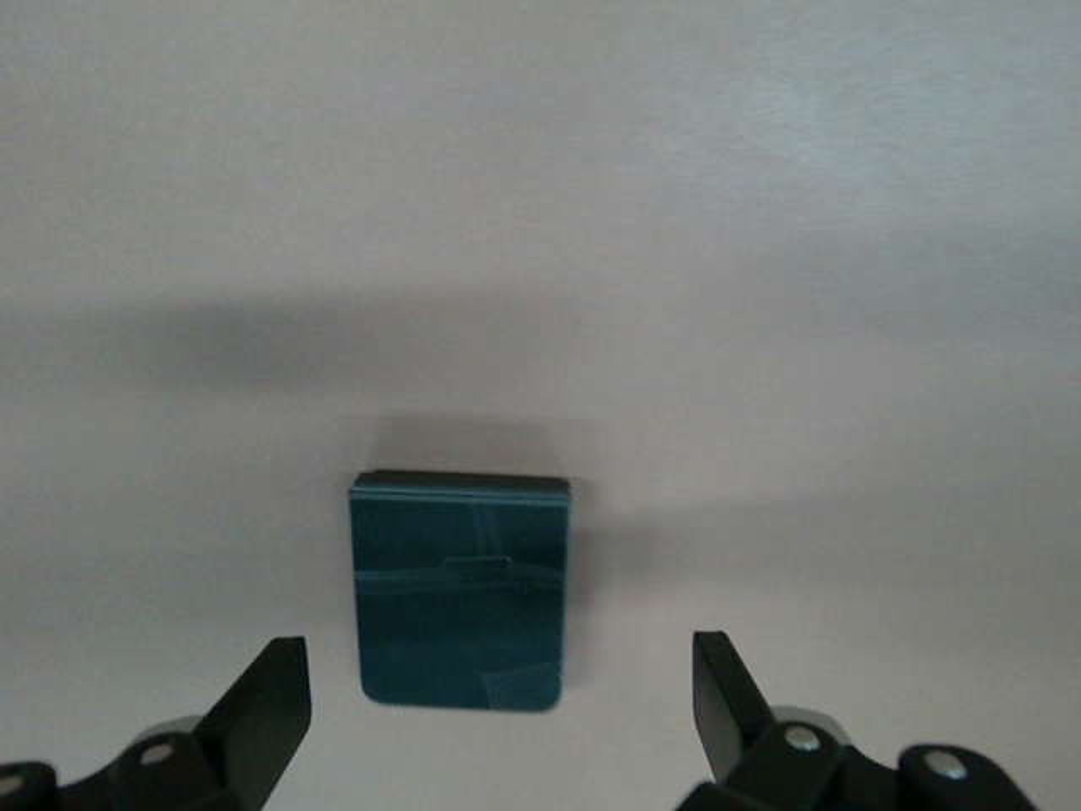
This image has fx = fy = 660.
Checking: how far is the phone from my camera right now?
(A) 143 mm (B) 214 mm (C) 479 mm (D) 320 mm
(B)

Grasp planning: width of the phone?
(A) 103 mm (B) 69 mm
(B)

